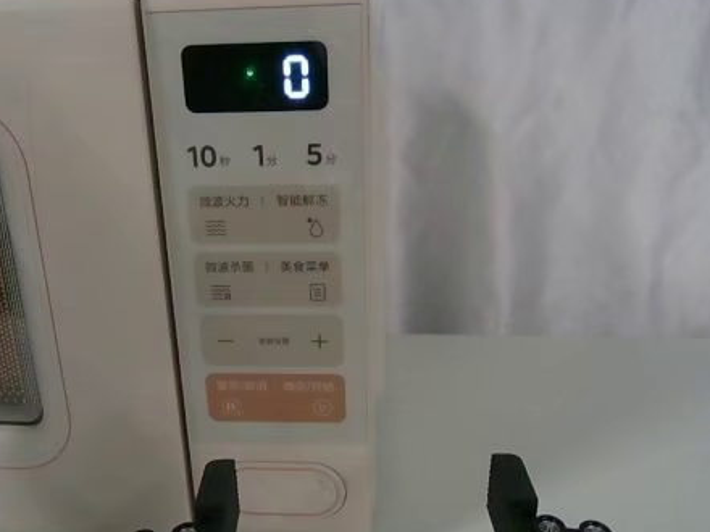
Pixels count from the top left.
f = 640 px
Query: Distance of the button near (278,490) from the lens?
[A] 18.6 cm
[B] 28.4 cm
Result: B
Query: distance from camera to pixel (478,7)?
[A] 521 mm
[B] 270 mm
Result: A
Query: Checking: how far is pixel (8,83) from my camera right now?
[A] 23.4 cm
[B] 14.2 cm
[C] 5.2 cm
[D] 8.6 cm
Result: A
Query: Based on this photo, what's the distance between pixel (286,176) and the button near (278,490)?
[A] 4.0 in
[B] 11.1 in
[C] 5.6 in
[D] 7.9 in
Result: C
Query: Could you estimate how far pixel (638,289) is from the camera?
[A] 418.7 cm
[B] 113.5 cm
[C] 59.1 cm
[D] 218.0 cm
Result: C
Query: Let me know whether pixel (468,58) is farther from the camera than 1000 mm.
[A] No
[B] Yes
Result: A
